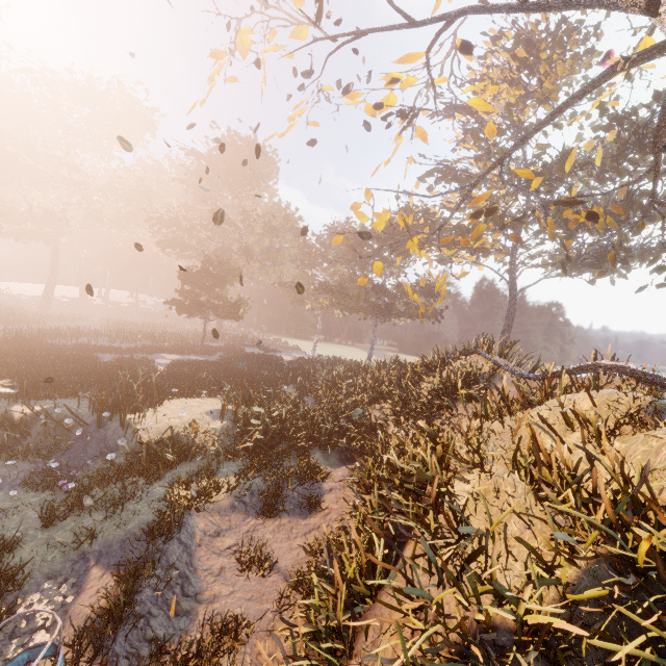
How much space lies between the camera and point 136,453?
1060 cm

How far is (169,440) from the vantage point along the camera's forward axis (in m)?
11.4

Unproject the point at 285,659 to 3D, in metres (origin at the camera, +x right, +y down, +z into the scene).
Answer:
(-0.68, 4.70, 4.80)

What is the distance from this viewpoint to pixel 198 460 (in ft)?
38.0

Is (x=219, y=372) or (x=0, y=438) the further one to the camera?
(x=219, y=372)

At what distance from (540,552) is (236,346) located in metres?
38.4

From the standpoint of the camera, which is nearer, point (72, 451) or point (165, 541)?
point (165, 541)

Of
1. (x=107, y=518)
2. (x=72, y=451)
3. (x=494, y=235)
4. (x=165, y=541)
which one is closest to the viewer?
(x=165, y=541)

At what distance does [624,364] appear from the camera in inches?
431

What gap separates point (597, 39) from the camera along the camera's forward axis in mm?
25266

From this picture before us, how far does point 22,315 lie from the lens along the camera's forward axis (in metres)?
38.5

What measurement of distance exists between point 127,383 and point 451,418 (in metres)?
14.3

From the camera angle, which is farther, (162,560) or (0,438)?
(0,438)

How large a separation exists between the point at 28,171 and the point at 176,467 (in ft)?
163

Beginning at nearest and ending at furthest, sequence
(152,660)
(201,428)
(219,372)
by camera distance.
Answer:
(152,660)
(201,428)
(219,372)

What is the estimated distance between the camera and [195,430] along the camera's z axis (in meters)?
6.66

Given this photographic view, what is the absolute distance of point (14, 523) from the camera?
7.88m

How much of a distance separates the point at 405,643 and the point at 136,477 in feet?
29.9

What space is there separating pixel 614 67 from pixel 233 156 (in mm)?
40068

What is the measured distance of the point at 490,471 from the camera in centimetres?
600

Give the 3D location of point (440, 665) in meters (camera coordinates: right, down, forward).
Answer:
(1.22, 3.78, 3.78)

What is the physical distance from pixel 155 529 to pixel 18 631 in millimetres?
2342

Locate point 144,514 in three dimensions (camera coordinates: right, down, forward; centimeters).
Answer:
(-469, 451, 827)
